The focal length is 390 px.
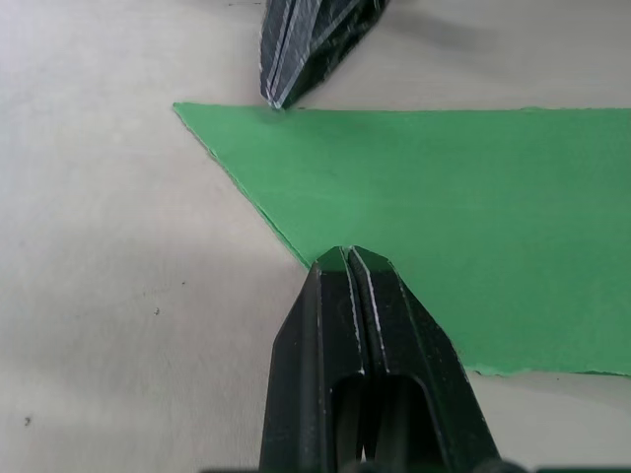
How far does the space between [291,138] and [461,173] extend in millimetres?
53

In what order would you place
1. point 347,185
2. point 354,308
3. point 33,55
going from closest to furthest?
point 354,308 → point 347,185 → point 33,55

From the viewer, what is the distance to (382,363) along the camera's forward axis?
60mm

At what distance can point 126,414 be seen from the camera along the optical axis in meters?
0.090

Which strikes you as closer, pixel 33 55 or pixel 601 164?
pixel 601 164

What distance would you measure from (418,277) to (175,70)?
111 mm

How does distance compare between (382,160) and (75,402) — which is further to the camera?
(382,160)

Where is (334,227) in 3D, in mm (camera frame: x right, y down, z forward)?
(5, -2, 109)

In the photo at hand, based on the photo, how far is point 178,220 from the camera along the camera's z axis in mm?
112

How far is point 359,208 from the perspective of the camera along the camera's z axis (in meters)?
0.111

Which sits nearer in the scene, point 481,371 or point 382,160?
point 481,371

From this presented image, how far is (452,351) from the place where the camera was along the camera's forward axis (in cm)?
6.5

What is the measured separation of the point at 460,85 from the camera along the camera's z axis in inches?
5.11

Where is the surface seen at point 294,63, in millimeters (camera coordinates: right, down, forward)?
(-6, -50, 111)

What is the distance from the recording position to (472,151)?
120 mm

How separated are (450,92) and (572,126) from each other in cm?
4.1

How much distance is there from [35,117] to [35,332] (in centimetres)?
7.8

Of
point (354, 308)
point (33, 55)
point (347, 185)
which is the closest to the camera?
point (354, 308)

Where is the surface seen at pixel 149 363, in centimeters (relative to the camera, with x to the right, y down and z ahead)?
(-4.1, 3.2, 9.6)

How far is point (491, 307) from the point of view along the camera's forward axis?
9.6 cm

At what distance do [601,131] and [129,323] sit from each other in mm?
153

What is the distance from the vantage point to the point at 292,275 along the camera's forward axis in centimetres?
10.5
